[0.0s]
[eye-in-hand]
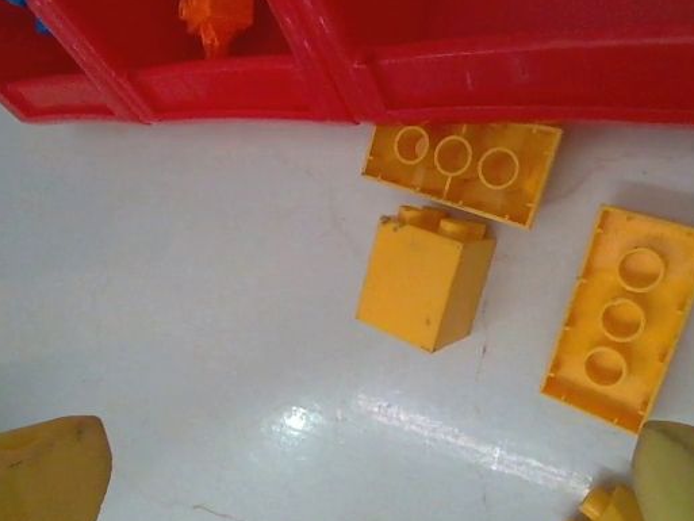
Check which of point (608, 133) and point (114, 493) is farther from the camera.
point (114, 493)
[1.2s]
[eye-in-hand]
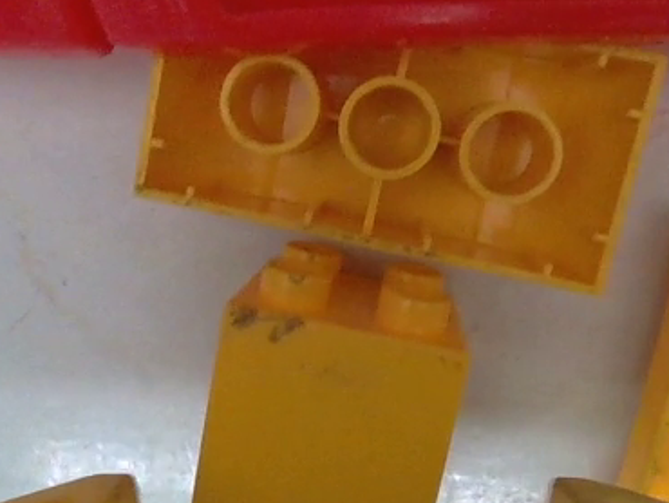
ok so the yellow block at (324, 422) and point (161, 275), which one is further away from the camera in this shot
point (161, 275)
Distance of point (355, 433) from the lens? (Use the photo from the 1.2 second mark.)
90 millimetres
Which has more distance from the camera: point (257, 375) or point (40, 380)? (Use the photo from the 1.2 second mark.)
point (40, 380)
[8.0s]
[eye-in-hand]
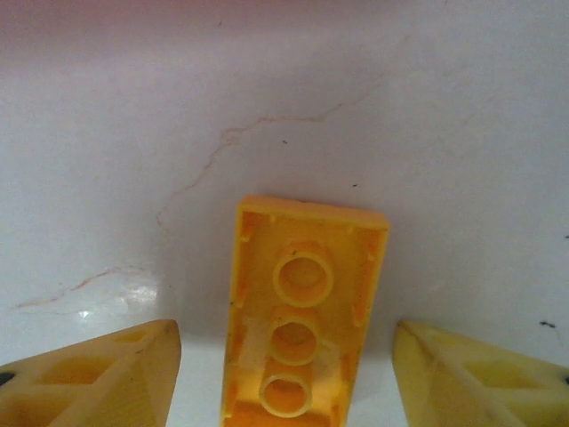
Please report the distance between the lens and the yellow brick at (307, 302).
78 millimetres
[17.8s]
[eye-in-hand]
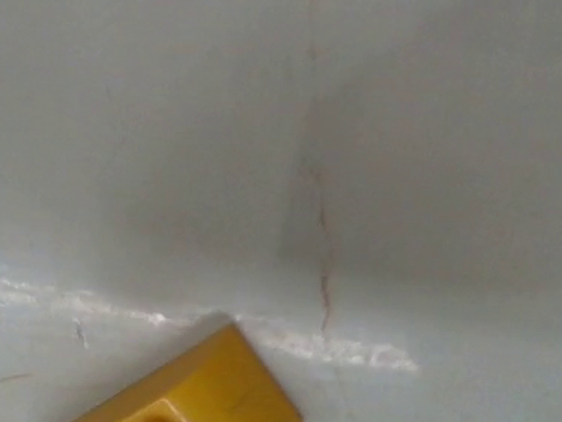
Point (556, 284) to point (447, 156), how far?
38 millimetres
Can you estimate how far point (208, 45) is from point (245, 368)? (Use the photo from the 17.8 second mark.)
71 millimetres
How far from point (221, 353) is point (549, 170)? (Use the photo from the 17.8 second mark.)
79 millimetres
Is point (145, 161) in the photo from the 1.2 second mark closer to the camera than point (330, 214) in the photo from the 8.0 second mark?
nope
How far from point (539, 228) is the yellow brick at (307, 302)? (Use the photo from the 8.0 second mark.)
56 millimetres
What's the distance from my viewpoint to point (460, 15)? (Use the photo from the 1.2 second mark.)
79 millimetres
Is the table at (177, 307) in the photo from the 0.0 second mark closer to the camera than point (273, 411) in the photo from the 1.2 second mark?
nope
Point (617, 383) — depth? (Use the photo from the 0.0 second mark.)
157 millimetres
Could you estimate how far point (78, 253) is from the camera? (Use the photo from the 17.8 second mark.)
134 millimetres
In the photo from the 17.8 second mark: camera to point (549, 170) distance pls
129 millimetres
